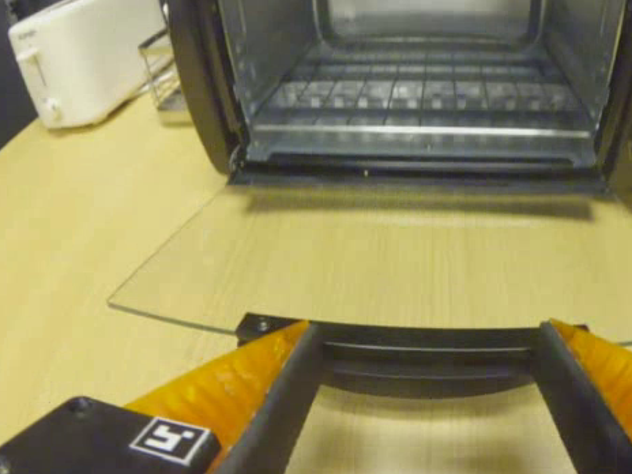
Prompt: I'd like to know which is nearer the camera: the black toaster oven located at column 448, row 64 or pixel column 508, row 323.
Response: In the depth comparison of the black toaster oven located at column 448, row 64 and pixel column 508, row 323, the closer one is pixel column 508, row 323.

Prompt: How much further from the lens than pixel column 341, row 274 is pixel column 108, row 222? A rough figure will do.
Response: Pixel column 108, row 222 is more remote from the camera than pixel column 341, row 274 by 3 inches.

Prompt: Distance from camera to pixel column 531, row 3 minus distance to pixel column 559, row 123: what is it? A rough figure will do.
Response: In this image, pixel column 531, row 3 is behind pixel column 559, row 123 by roughly 3 inches.

